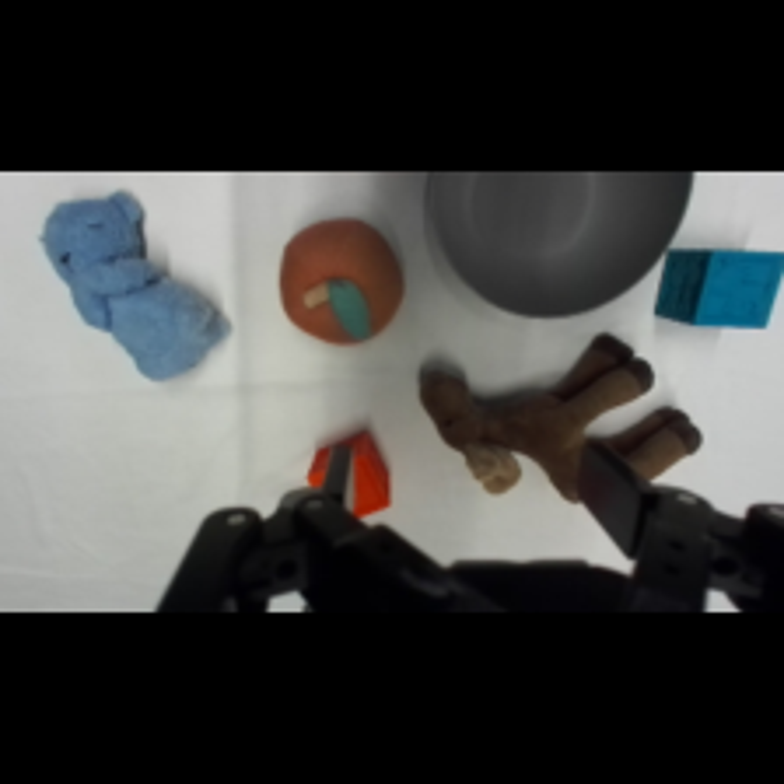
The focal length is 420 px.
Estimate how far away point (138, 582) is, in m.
0.477
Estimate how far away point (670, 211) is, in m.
0.306
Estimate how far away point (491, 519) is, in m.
0.444
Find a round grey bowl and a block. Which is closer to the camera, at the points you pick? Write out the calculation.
Round grey bowl: pixel (530, 243), depth: about 35.7 cm
Block: pixel (729, 288), depth: about 32.1 cm
Depths: 32.1 < 35.7
Answer: block
